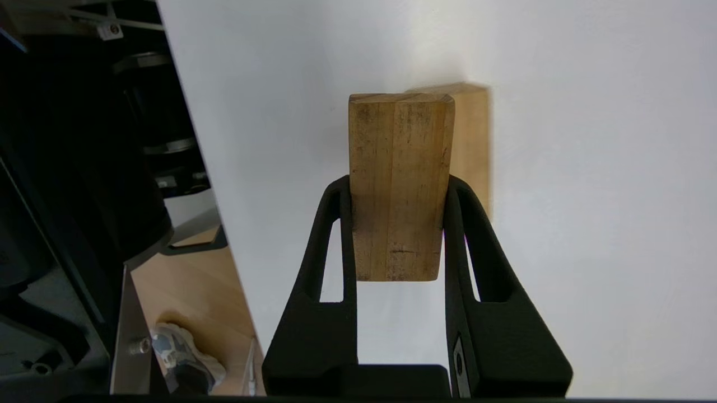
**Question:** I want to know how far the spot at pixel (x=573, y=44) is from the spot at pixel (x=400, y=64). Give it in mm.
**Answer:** 95 mm.

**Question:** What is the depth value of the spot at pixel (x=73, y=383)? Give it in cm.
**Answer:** 20.7 cm.

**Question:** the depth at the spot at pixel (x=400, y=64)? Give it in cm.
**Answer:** 18.4 cm.

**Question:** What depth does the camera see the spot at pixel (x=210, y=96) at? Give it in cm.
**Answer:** 17.8 cm.

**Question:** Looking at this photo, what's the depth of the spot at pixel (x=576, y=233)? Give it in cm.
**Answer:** 23.5 cm.

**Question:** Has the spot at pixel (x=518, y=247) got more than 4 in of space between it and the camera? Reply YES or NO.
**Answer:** YES.

